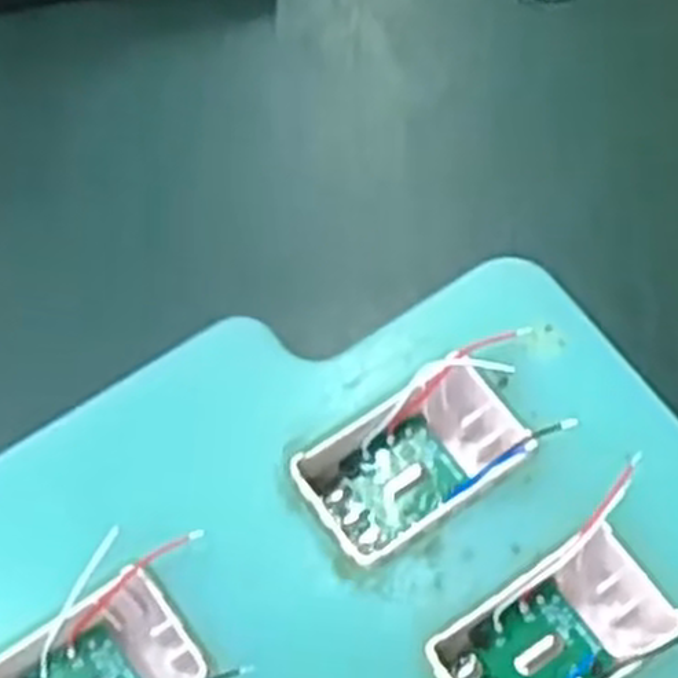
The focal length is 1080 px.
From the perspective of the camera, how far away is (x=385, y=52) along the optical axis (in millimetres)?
228

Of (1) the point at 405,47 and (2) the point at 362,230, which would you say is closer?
(2) the point at 362,230

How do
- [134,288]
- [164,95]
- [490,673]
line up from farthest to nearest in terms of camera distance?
[164,95] → [134,288] → [490,673]

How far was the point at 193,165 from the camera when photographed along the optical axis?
0.712 feet

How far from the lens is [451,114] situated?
0.220 metres

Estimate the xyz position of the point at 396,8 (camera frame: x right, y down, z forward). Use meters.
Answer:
(0.012, -0.068, 0.235)

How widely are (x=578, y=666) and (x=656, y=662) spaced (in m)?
0.012

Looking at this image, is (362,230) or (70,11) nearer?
(362,230)

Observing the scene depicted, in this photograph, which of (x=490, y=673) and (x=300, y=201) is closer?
(x=490, y=673)

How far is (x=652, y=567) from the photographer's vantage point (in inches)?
5.68

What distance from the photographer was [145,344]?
19.9 centimetres

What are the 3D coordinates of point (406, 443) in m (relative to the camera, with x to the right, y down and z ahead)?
(0.010, 0.016, 0.162)

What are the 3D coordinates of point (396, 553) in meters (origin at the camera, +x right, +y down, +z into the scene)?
(0.008, 0.030, 0.147)

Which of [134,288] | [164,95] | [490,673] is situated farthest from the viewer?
[164,95]

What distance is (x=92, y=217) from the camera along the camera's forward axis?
21.5 centimetres

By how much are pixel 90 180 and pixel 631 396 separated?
0.385 feet

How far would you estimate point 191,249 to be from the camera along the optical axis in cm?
20.8

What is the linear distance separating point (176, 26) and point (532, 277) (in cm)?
10.6

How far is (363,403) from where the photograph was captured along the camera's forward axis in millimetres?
156

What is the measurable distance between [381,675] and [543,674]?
2.4 centimetres

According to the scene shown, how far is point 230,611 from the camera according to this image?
143 mm

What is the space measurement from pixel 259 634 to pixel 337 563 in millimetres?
14

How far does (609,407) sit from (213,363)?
0.059 m
